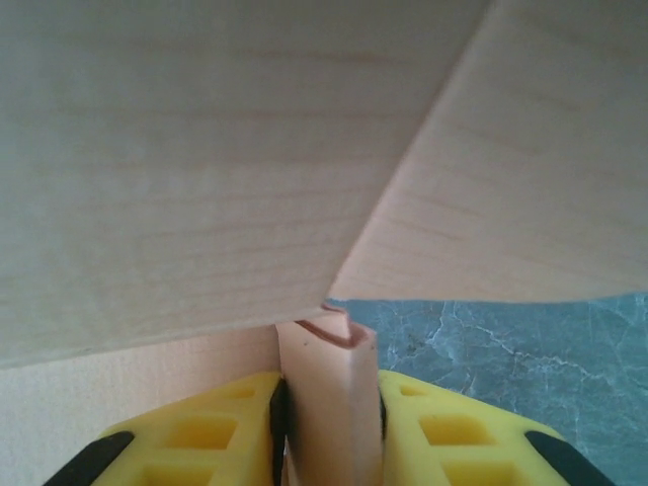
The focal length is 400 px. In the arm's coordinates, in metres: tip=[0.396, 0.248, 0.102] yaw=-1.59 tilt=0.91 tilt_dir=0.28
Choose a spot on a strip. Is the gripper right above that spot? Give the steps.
Strip: at (329, 389)
Spot straight below the gripper: (329, 388)
Offset right in the image ≈ 0.008 m
Offset up in the image ≈ -0.001 m
Image right, in the arm's axes = (cos(yaw), sin(yaw)) = (cos(-1.59), sin(-1.59)) = (-0.019, -1.000)
Image up, in the arm's axes = (-sin(yaw), cos(yaw)) = (1.000, -0.019)
Move = offset right × image right + offset up × image up = 0.008 × (-0.019, -1.000) + (-0.001) × (1.000, -0.019) = (-0.001, -0.008) m
Goal = tip + move = (0.396, 0.248) + (-0.001, -0.008) = (0.395, 0.240) m
Distance to move = √((-0.001)² + (-0.008)²) = 0.008 m
Lined up (within 0.02 m)? 0.008 < 0.02, so yes
